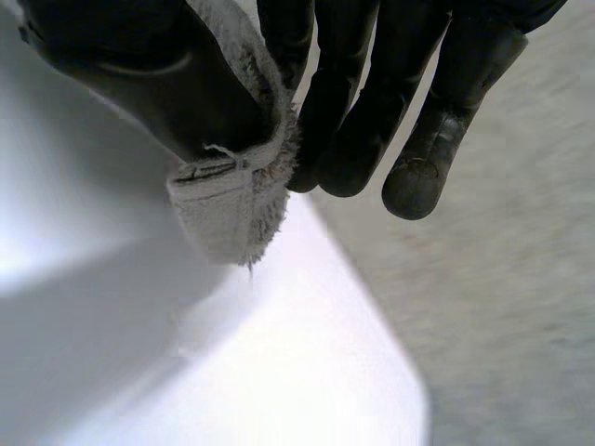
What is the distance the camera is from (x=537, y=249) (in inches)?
19.73

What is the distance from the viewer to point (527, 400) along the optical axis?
1.784 feet

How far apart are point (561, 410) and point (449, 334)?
181 millimetres

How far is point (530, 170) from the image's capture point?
1.595ft

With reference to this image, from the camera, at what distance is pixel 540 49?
457 millimetres

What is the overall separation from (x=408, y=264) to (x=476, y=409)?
256mm

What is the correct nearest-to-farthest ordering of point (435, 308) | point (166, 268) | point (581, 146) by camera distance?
point (166, 268), point (581, 146), point (435, 308)

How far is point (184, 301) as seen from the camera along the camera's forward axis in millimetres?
378

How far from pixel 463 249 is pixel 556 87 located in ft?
0.787

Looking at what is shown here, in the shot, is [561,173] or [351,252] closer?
[561,173]

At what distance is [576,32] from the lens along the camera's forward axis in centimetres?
44.0

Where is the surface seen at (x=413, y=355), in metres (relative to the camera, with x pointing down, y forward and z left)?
(0.222, 0.598, -0.195)

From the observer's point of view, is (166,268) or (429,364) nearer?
(166,268)

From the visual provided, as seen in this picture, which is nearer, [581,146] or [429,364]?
[581,146]

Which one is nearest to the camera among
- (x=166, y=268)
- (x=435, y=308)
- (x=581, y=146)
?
(x=166, y=268)

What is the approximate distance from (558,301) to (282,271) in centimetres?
38.5

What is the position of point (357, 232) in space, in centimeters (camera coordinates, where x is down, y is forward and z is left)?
(2.1, 59.5, -10.2)

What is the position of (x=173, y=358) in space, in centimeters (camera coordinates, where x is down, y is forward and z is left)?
(13.1, 34.5, 11.4)

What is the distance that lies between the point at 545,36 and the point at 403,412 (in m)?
0.527

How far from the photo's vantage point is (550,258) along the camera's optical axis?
49.7cm

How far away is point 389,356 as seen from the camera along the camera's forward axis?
563 mm

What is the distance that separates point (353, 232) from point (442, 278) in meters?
0.152

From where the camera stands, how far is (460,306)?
555 mm
